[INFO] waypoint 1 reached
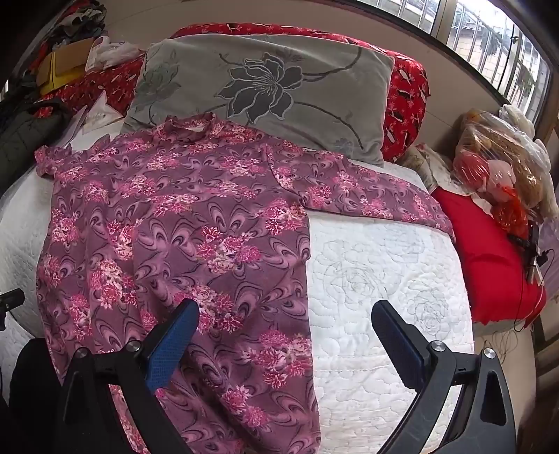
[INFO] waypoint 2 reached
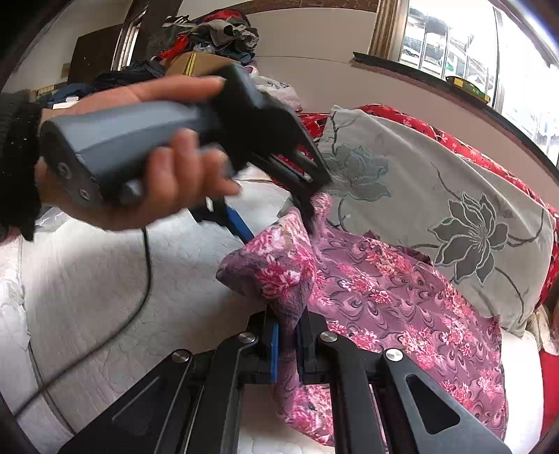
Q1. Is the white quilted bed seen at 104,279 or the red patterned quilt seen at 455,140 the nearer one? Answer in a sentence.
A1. Between the white quilted bed seen at 104,279 and the red patterned quilt seen at 455,140, the one more in the foreground is the white quilted bed.

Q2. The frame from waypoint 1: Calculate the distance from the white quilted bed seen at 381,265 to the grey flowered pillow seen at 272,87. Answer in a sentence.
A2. As the crow flies, the white quilted bed seen at 381,265 to the grey flowered pillow seen at 272,87 is 38.3 centimetres.

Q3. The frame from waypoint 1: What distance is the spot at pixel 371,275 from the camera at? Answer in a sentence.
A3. From where the picture was taken, the spot at pixel 371,275 is about 26.4 centimetres away.

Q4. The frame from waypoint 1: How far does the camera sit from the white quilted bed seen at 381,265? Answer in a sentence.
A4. Judging by eye, the white quilted bed seen at 381,265 is 27.5 centimetres from the camera.

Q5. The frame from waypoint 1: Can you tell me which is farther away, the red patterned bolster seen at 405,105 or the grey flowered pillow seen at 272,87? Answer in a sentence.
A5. Of the red patterned bolster seen at 405,105 and the grey flowered pillow seen at 272,87, the more distant from the viewpoint is the red patterned bolster.

